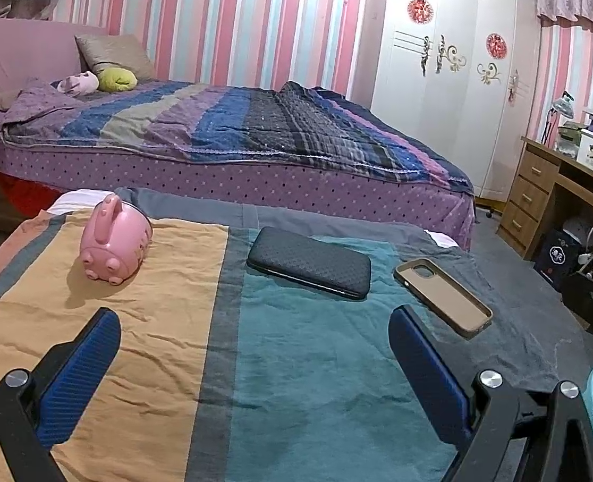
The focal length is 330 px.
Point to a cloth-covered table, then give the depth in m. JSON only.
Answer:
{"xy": [157, 359], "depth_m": 0.253}

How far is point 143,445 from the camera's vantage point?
18.2 centimetres

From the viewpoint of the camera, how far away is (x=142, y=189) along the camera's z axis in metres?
0.491

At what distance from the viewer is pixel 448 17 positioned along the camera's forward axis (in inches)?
72.76

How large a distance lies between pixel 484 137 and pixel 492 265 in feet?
4.097

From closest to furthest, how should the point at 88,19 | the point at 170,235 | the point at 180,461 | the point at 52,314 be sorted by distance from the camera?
the point at 180,461, the point at 52,314, the point at 170,235, the point at 88,19

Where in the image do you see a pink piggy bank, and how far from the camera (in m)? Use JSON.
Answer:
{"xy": [115, 247], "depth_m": 0.296}

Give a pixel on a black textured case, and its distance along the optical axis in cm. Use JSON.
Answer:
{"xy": [311, 262], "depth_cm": 40.6}

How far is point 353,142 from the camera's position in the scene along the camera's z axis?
1.053m

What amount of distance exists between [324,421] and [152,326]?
17.9 cm

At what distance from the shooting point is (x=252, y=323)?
32.4cm

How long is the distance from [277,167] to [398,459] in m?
0.815

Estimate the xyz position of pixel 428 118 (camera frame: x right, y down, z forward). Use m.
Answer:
(1.018, -0.896, 2.220)

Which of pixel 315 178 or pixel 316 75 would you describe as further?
pixel 316 75

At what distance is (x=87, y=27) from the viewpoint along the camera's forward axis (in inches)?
70.56

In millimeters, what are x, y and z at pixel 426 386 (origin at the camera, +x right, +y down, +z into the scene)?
(40, 44, 87)

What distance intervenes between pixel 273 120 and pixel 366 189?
0.456m

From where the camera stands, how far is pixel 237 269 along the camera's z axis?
1.264ft

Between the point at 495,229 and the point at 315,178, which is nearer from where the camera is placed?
the point at 315,178

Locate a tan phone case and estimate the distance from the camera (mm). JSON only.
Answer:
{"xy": [443, 296], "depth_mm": 410}

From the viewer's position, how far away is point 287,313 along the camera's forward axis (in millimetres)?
346
